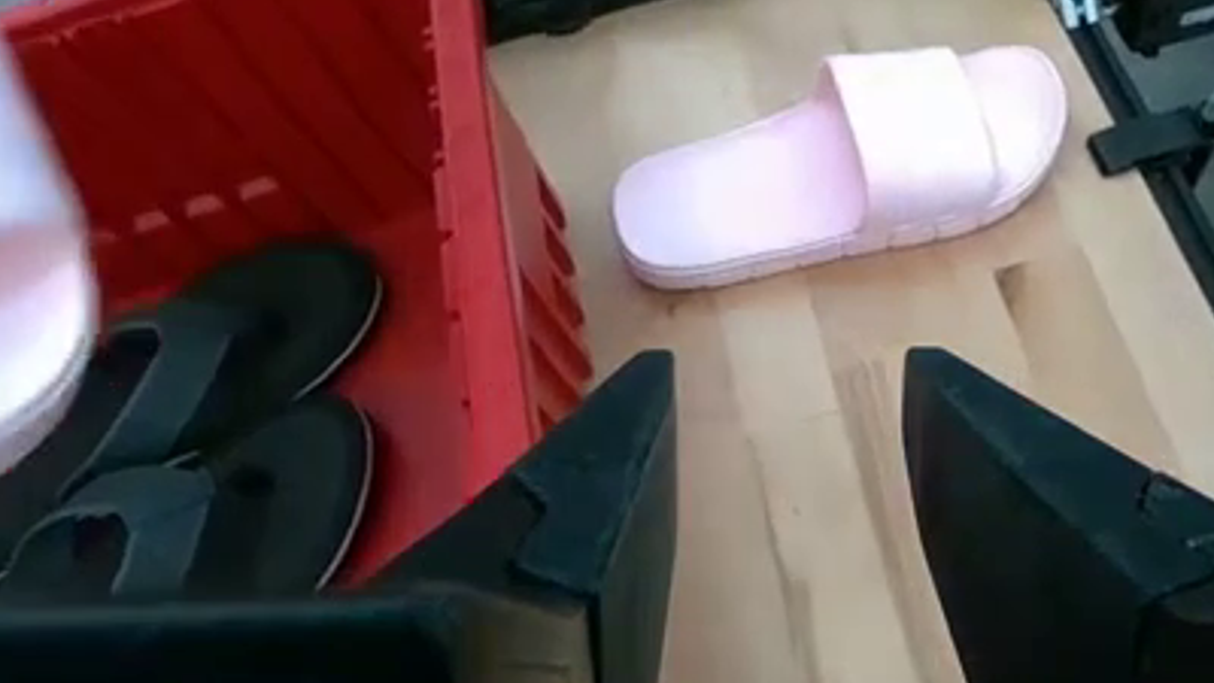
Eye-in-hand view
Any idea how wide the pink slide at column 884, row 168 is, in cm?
Around 9.6 cm.

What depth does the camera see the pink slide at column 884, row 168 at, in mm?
Around 486 mm.

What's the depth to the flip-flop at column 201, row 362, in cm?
Around 49.1 cm.

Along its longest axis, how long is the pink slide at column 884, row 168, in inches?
Around 9.5 in.

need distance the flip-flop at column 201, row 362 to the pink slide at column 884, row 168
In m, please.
Around 0.355 m.

